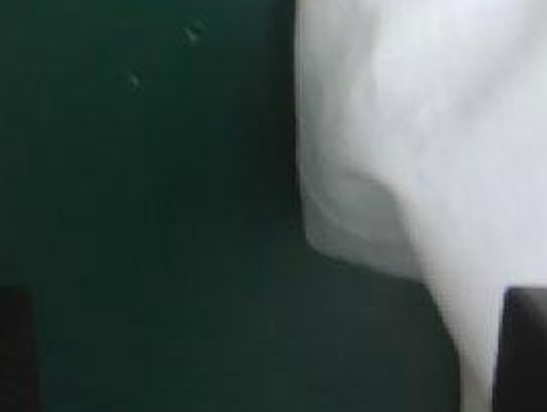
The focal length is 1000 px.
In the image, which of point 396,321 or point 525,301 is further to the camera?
point 396,321

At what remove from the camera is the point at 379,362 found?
0.642 ft

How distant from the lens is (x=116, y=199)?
186 mm

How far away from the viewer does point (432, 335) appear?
7.67 inches

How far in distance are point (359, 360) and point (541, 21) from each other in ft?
0.236

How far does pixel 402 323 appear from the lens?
0.637ft

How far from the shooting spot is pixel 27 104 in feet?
0.595

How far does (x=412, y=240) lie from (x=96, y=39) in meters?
0.067

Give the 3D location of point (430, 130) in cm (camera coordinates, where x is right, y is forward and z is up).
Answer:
(2.7, 17.4, 1.3)

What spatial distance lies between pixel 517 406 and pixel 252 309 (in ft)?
0.276

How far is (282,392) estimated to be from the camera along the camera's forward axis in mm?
196

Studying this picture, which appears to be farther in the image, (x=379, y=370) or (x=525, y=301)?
(x=379, y=370)

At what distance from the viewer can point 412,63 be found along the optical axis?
172 mm

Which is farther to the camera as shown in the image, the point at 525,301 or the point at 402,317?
the point at 402,317

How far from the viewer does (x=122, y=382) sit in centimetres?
19.5

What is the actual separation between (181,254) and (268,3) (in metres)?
0.050

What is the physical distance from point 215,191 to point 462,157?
4.6 centimetres

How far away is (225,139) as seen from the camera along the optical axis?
0.184 meters

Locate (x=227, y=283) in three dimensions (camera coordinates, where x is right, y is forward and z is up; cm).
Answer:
(-0.9, 19.1, -1.4)

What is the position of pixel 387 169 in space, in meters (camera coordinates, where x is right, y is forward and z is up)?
(0.020, 0.174, 0.006)
